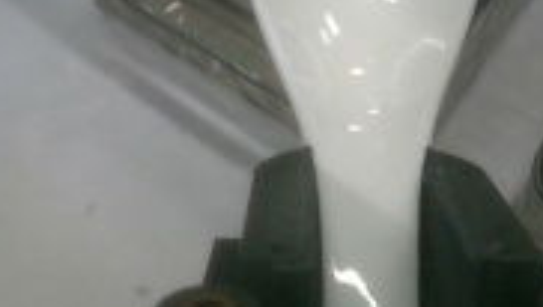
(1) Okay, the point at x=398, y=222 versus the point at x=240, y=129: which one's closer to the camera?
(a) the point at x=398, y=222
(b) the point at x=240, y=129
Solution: (a)
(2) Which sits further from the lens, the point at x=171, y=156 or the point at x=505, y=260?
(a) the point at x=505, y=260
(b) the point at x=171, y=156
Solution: (b)
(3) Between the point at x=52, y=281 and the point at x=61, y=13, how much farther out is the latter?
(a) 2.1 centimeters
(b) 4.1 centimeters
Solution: (b)
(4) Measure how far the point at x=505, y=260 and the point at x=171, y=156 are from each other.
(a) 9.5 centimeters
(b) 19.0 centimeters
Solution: (b)
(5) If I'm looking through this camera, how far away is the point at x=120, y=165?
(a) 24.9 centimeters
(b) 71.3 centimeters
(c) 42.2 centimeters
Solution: (a)
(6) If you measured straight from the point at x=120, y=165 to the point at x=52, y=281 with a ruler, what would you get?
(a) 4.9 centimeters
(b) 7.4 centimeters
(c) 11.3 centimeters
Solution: (a)
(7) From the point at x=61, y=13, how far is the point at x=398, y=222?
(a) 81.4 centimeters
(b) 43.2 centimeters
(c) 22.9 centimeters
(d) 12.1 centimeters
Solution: (c)
